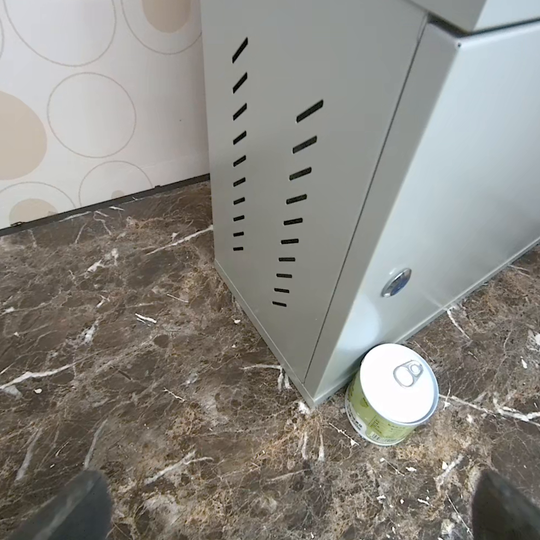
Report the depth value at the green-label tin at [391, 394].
It's roughly 33.9 centimeters from the lens.
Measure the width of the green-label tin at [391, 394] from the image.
Looks like 9.2 centimeters.
